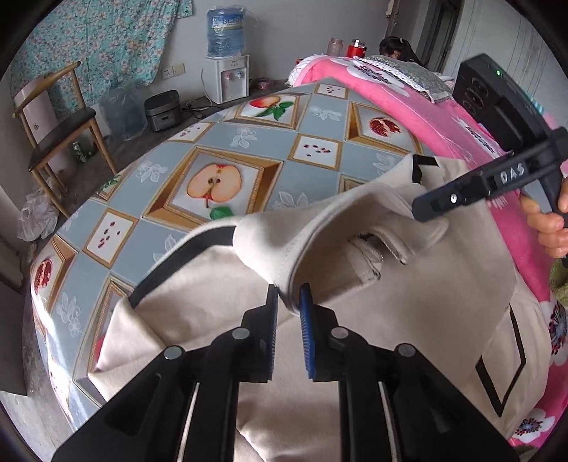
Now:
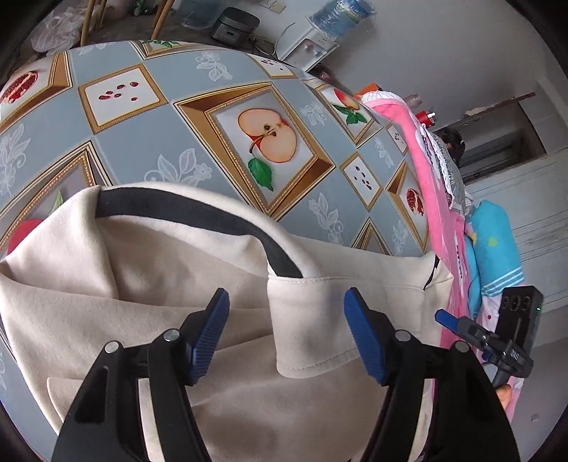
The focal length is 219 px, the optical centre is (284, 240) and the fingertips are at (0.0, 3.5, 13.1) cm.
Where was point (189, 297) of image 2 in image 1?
[211, 326]
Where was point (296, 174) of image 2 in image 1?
[251, 194]
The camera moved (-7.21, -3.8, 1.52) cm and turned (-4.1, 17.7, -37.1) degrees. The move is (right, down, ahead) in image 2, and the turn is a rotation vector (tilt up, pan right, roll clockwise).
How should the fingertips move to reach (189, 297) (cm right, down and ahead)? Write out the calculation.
Same point in image 1: (211, 326)
Lens distortion: too large to triangulate
Depth by eye ≈ 11.3 cm
Right of the camera ≈ -5.4 cm
Down from the camera ≈ 3.3 cm
From the fingertips = (right, down, depth) - fingertips = (-5.4, 3.3, 11.3) - (0.0, 3.5, 13.1) = (-5.4, -0.2, -1.8) cm
Between the fingers? no
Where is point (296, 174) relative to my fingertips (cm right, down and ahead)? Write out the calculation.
Same point in image 1: (251, 194)
Lens distortion: small
Without the rotation = (251, 194) rotated by (4.1, -17.7, 37.1) degrees = (225, 140)
Parallax in x = 225 - 296 = -71 px
Pixels from centre = 225 - 284 = -59 px
Depth = (focal length * move right - pixels from centre * move ahead) / parallax = (219 * (-7.21) - (-59) * 1.52) / (-71) = (-1578.99 - (-89.68)) / (-71) = -1489.31 / (-71) = 21.0 cm
Right of the camera ≈ 1.3 cm
Down from the camera ≈ -6.5 cm
From the fingertips = (right, down, depth) - fingertips = (1.3, -6.5, 21.0) - (0.0, 3.5, 13.1) = (1.3, -10.0, 7.9) cm
Between the fingers? no
